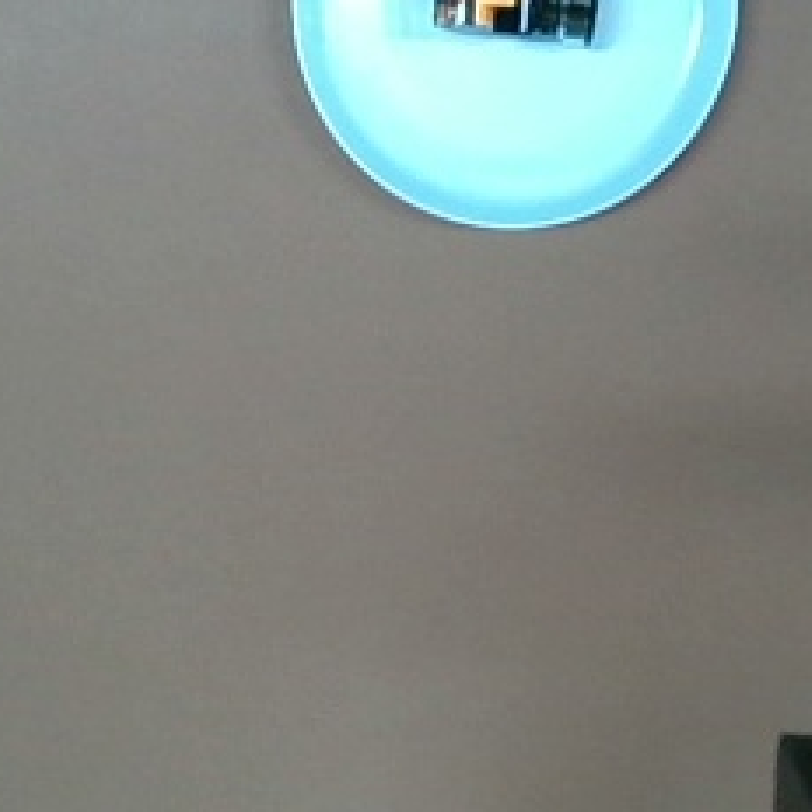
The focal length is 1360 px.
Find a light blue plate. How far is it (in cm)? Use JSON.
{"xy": [495, 131], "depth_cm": 58.5}
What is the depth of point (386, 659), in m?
0.635
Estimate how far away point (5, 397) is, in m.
0.624
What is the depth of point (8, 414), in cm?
62.5
